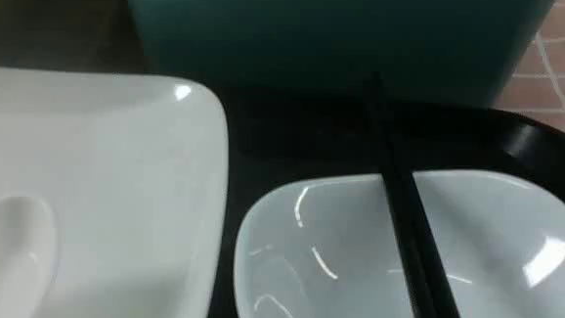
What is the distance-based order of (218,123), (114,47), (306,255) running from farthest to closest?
(114,47)
(218,123)
(306,255)

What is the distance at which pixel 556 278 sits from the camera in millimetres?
304

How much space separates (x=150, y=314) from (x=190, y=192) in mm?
64

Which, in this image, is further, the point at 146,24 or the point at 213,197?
the point at 146,24

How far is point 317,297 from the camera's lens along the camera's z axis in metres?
0.307

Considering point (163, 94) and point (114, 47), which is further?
point (114, 47)

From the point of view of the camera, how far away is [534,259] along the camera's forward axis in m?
0.311

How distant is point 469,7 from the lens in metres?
0.380

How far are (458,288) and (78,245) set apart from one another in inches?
5.62

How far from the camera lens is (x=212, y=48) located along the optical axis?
0.411 meters

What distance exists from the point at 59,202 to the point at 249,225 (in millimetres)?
92

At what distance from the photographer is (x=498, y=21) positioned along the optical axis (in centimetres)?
38.3

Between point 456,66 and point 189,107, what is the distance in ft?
0.405

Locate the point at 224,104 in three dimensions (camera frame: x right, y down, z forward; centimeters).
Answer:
(-2.7, -2.5, 41.6)

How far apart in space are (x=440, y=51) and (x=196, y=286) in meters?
0.170

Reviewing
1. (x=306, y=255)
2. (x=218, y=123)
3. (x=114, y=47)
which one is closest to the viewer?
(x=306, y=255)

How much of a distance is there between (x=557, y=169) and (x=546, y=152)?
1.3 cm

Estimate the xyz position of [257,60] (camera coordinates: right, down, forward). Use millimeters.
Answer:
(-12, -46, 415)

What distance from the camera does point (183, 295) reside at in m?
0.302

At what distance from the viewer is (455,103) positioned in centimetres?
42.4

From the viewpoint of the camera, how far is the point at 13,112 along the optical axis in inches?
15.46

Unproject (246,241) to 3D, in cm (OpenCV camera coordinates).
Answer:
(-1.2, 2.8, 30.0)

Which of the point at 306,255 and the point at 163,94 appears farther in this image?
the point at 163,94
